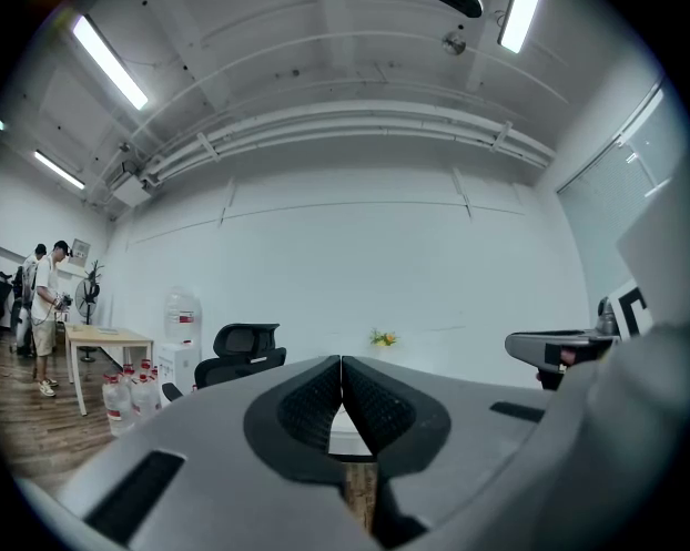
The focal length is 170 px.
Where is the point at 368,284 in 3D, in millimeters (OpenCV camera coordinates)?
(179, 67, 1250)

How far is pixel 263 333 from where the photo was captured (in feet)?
2.304

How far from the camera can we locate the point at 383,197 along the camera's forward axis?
1441 mm

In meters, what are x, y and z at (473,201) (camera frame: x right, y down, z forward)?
(1.298, -0.748, 1.379)

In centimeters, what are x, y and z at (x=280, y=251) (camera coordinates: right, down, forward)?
(-55.9, -21.1, 137.7)

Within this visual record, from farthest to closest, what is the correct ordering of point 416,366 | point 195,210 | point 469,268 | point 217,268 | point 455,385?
point 195,210 → point 217,268 → point 469,268 → point 416,366 → point 455,385

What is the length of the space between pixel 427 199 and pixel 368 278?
0.968m

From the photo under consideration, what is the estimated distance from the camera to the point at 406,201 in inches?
55.77

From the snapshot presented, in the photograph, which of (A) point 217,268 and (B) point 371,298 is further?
(A) point 217,268

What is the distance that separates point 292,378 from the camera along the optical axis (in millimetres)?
76

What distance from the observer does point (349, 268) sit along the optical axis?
129.1 centimetres

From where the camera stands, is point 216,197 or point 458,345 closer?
point 458,345

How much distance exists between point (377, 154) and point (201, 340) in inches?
103.61

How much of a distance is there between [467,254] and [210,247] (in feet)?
8.124

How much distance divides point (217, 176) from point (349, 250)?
216.0cm

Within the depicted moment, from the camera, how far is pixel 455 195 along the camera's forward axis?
4.611 ft

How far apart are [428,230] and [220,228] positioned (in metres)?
2.065

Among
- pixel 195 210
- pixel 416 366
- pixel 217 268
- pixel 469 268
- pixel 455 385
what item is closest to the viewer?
pixel 455 385

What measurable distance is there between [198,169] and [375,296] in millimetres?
3312

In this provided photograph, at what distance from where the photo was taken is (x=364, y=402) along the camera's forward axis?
81 mm

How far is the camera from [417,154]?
157.9 centimetres

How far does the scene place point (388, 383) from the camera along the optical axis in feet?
0.237

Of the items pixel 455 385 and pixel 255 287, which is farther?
pixel 255 287
